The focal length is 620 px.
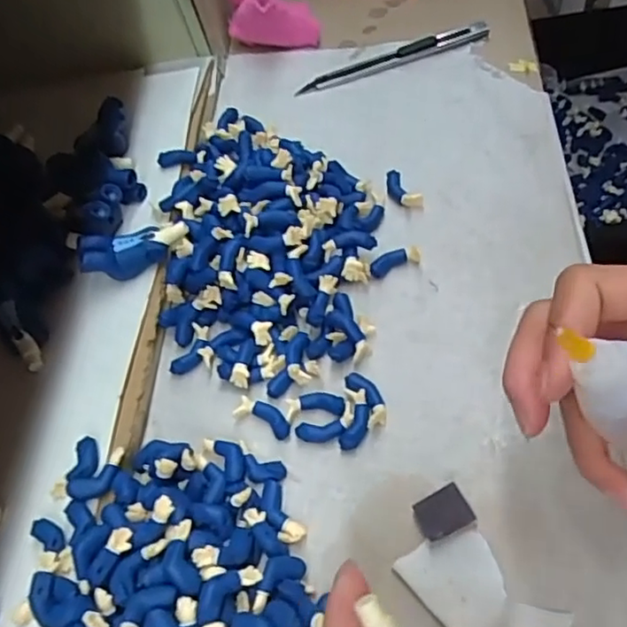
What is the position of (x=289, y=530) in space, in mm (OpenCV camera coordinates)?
(-10, 94, 267)

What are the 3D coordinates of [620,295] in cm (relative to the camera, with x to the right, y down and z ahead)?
(9.8, -0.6, 19.3)

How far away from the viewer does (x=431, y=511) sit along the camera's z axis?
25.9cm

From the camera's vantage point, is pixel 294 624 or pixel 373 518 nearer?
pixel 294 624

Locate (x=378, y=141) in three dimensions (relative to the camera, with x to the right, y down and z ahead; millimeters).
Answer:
(41, -108, 388)

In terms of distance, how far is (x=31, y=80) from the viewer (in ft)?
1.429

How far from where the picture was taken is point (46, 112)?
0.452 meters

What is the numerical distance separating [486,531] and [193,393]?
157 millimetres

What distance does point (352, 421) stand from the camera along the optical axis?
0.287 m

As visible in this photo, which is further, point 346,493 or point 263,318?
point 263,318

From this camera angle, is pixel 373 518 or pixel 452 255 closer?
pixel 373 518

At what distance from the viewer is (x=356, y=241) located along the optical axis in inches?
12.92

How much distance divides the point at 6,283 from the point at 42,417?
7.6 cm

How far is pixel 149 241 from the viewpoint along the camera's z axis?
33.5cm

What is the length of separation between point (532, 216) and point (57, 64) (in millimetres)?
330

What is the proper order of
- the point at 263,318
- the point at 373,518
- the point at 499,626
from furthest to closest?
the point at 263,318 → the point at 373,518 → the point at 499,626

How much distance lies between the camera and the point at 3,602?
10.32 inches

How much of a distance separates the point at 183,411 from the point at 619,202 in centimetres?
48.5

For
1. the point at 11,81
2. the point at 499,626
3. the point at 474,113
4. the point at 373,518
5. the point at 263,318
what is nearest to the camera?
the point at 499,626

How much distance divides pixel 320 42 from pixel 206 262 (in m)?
0.220

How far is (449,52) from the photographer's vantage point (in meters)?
0.421

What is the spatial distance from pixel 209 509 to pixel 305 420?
61 mm

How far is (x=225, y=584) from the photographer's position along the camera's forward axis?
0.783 ft
